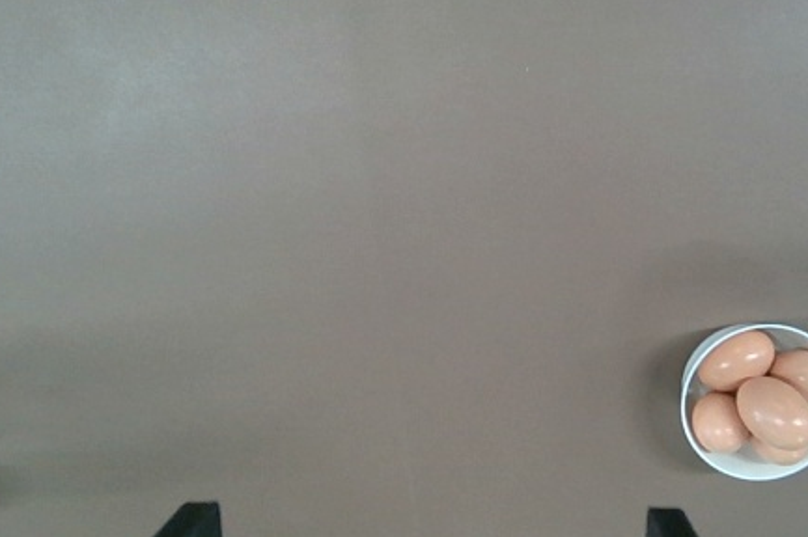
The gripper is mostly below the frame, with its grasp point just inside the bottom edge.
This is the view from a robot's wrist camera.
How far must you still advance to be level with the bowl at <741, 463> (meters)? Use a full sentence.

The approach depth from the fingertips to the bowl at <741, 463> is about 0.348 m.

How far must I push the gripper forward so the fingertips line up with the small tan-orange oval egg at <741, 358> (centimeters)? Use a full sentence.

The gripper's remaining advance to be level with the small tan-orange oval egg at <741, 358> is 34.8 cm.

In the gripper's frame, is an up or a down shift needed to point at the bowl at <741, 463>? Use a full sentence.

For pointing at the bowl at <741, 463>, the required vertical shift in the gripper's frame is down.

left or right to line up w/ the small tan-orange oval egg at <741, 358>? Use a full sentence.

Relative to the end effector, the small tan-orange oval egg at <741, 358> falls on the right.

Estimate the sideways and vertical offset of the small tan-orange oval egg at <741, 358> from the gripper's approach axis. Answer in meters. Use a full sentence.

To line the gripper up with the small tan-orange oval egg at <741, 358> in its own frame, it should move 0.196 m right and 0.052 m down.

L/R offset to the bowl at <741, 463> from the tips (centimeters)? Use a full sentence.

With respect to the gripper tips, the lateral displacement of the bowl at <741, 463> is 20.0 cm right.

